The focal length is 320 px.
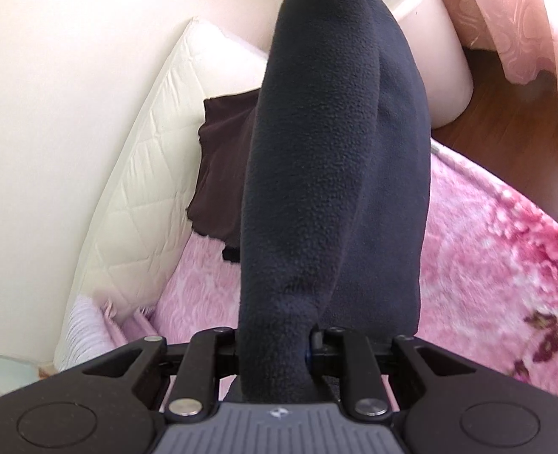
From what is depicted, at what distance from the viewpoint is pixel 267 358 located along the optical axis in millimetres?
93

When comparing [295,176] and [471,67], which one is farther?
[471,67]

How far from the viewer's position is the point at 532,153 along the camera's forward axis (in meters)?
0.728

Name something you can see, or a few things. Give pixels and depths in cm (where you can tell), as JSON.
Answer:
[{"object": "dark brown garment", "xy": [221, 164]}, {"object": "cream quilted mattress", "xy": [136, 172], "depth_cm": 79.5}]

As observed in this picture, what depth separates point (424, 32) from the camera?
0.590m

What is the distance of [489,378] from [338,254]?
0.203 feet

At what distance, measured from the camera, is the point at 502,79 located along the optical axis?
818 millimetres

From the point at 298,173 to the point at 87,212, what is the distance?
0.909 m

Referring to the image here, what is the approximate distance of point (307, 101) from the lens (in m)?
0.102

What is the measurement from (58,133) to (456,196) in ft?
2.947

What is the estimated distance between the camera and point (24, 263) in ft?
2.402

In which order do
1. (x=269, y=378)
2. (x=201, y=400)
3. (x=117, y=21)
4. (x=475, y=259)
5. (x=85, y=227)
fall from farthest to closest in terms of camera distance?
1. (x=85, y=227)
2. (x=117, y=21)
3. (x=475, y=259)
4. (x=269, y=378)
5. (x=201, y=400)

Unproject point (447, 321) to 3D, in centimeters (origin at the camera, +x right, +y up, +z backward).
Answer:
(23.0, -12.5, -37.7)

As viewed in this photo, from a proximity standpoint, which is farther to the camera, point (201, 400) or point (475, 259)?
point (475, 259)

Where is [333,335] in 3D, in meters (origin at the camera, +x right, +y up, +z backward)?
(0.018, -0.036, -0.103)

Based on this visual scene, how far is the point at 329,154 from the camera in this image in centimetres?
10.2

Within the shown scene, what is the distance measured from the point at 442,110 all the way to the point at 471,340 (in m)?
0.797

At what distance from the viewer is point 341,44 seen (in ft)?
0.322
